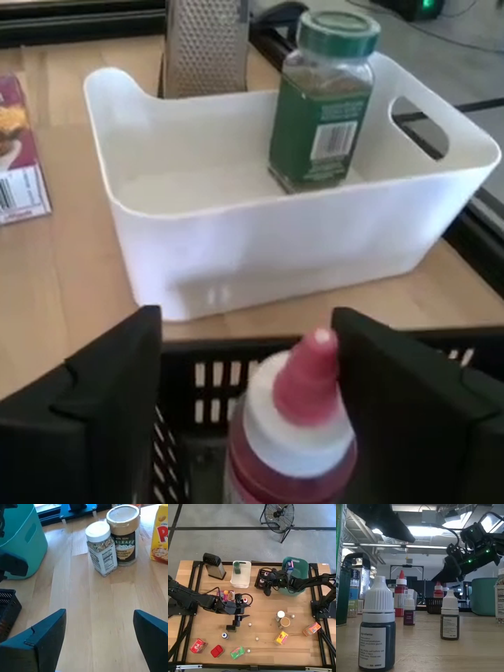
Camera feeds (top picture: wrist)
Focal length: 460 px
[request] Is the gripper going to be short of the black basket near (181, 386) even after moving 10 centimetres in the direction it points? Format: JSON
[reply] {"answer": false}
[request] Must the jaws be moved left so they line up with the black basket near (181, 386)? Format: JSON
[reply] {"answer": true}
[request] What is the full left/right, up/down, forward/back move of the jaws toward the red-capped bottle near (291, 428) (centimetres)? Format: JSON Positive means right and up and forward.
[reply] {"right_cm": 0.9, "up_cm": -2.1, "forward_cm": -1.1}
